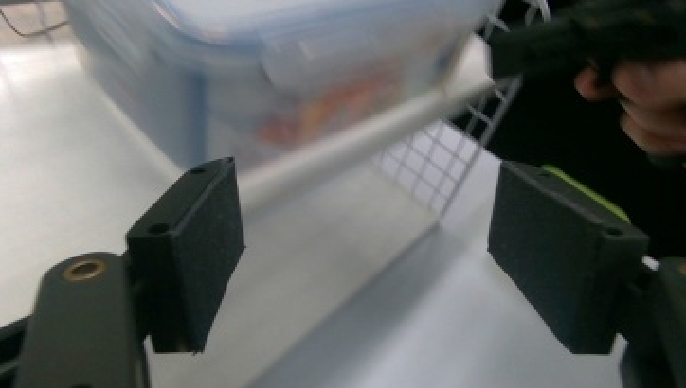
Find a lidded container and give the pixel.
column 300, row 57
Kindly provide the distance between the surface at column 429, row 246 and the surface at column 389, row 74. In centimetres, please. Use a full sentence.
The surface at column 429, row 246 and the surface at column 389, row 74 are 27.7 centimetres apart.
